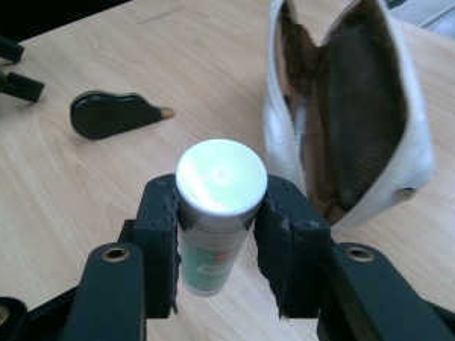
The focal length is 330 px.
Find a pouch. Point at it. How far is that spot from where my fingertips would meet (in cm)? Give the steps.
Where the fingertips would meet: pixel (216, 200), depth ≈ 11.2 cm
Pouch: pixel (348, 141), depth ≈ 23.2 cm
Ahead = object depth − fingertip depth = 23.2 − 11.2 = 12.0 cm
Right of the fingertips ≈ 10.3 cm
Down from the fingertips ≈ -3.5 cm
Straight-line distance = √(ahead² + right² + down²) = √(12.0² + 10.3² + (-3.5)²) = 16.2 cm
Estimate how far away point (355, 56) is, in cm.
26.3
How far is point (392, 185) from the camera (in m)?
0.181
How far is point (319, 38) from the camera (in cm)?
42.9
